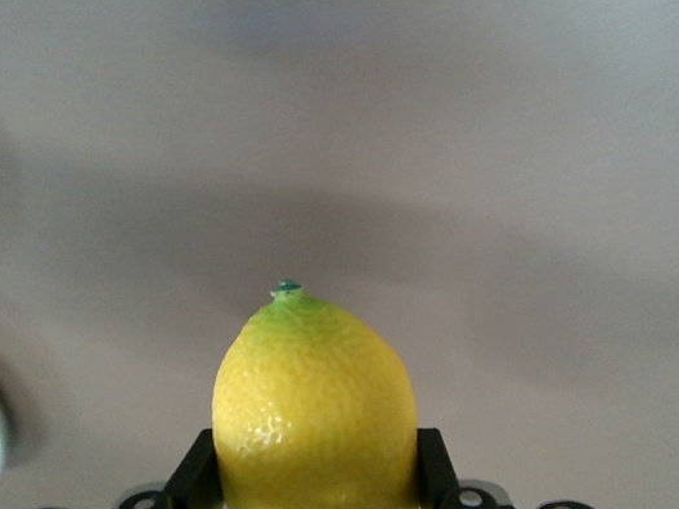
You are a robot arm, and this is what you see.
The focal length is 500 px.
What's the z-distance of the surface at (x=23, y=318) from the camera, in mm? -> Approx. 350 millimetres.
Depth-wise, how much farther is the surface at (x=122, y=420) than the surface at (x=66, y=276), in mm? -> Approx. 64 millimetres.
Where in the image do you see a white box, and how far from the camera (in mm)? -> Not in this picture.
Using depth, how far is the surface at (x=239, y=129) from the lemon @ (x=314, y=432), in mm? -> Approx. 164 millimetres.
